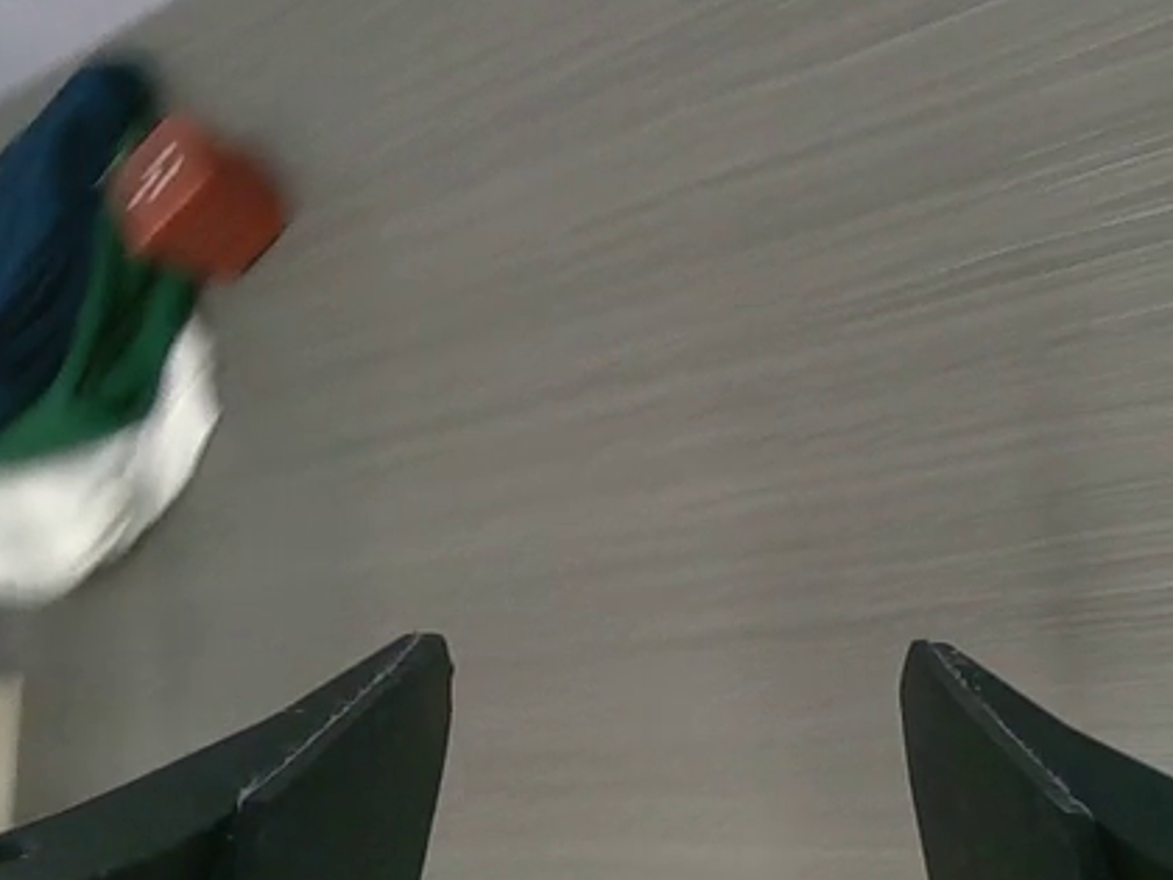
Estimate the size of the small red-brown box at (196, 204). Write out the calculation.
Real span: about 7.2 cm
Edge pixels: (164, 263), (232, 141)
Span in pixels = sqrt((232 - 164)^2 + (263 - 141)^2) = 140 px
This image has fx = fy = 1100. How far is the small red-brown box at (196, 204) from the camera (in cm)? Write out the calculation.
Distance = focal length * real span / span in pixels = 1100 * 7.2 / 140 = 56.6 cm
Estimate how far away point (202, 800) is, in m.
0.086
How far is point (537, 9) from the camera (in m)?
0.512
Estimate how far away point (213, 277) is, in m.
0.614
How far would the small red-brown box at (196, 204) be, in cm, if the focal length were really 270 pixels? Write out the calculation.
Distance = focal length * real span / span in pixels = 270 * 7.2 / 140 = 13.9 cm
